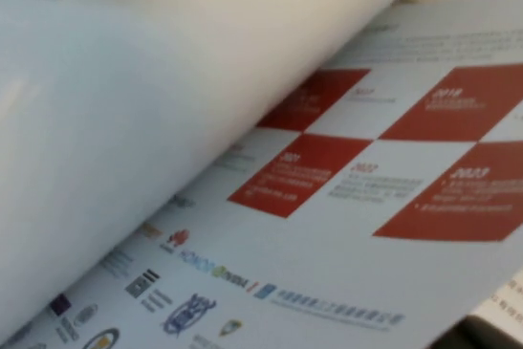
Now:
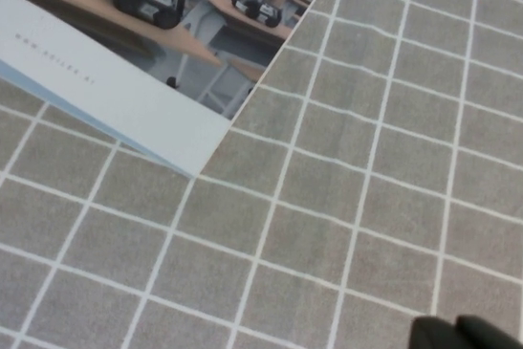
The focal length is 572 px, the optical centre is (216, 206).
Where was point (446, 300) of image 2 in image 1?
out of view
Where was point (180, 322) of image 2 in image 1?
out of view
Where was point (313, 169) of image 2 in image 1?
out of view
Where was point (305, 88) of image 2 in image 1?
out of view
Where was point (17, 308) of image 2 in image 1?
out of view
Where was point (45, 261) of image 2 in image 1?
out of view
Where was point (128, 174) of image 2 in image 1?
out of view
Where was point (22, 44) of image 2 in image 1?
out of view
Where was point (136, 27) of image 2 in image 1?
out of view
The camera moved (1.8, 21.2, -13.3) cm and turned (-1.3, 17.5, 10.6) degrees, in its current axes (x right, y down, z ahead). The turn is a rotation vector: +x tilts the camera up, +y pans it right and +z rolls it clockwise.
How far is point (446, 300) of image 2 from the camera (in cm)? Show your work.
In image 1: out of view, so can't triangulate
Estimated depth: about 31.0 cm
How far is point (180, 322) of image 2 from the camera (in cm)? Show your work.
In image 1: out of view, so can't triangulate
Estimated depth: about 28.9 cm
